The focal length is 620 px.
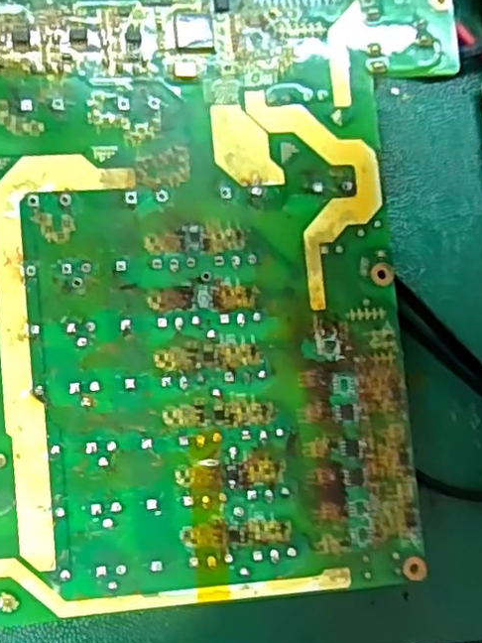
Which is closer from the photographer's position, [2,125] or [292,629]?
[2,125]

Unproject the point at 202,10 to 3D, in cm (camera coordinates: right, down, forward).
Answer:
(-1.5, -10.0, 22.3)

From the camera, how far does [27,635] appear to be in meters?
0.197

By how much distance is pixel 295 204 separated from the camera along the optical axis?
217 millimetres

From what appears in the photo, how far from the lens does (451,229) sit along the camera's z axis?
0.272m

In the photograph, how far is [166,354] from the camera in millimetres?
195

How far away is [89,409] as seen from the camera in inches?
7.25

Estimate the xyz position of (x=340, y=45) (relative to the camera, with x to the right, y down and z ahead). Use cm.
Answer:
(3.1, -9.0, 23.3)

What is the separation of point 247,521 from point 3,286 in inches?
4.13

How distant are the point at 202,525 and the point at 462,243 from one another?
6.23 inches

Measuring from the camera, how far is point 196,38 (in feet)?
0.721

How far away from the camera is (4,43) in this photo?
20.3 cm

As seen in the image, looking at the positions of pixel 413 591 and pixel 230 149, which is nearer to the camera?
pixel 230 149

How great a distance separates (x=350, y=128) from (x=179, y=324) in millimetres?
88

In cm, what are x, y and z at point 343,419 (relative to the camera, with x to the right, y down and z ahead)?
(3.2, 3.2, 20.5)

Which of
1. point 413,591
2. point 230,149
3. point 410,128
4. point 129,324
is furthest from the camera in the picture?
point 410,128

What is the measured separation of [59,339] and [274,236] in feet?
0.253

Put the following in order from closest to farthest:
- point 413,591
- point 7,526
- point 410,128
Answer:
point 7,526
point 413,591
point 410,128

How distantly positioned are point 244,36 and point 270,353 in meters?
0.106

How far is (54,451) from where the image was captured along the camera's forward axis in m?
0.179

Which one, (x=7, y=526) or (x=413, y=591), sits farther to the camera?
(x=413, y=591)

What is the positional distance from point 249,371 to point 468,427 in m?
0.104

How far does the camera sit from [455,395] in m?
0.255
